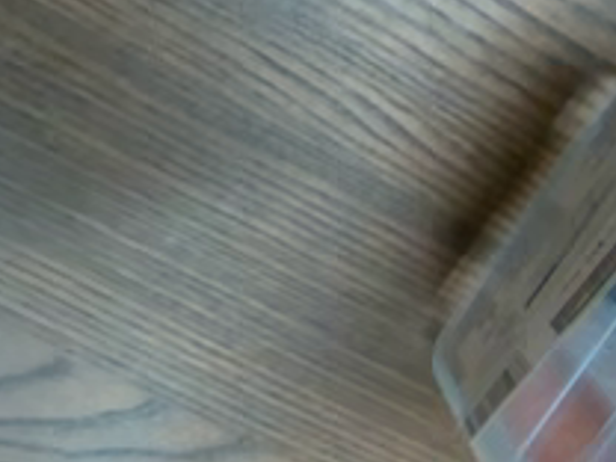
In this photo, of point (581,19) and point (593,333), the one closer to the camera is point (593,333).
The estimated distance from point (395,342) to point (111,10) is 5.1 inches.
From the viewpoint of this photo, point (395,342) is 11.8 inches away.
